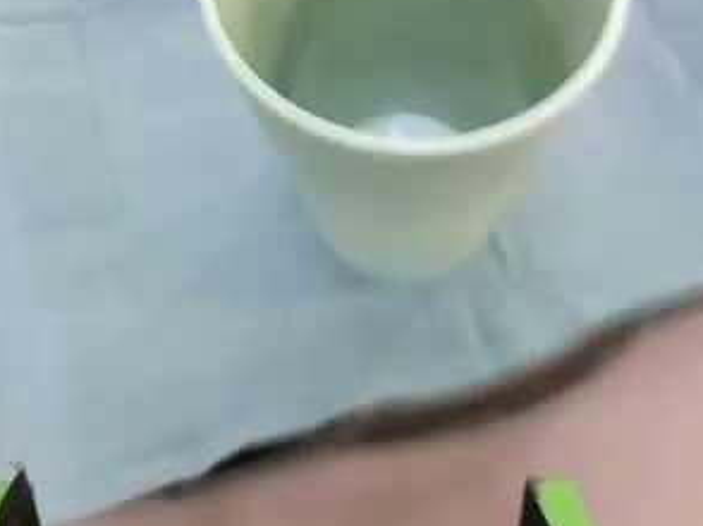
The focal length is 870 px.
Q1. Which is farther away in this picture, the surface at (13, 512) or the surface at (22, 359)?
A1. the surface at (22, 359)

Q2. Say whether the surface at (369, 197) sits closer to the lens than the surface at (355, 257) does. Yes or no?
A2. yes

Q3. depth from camera for the surface at (328, 230)
A3. 27.1 cm

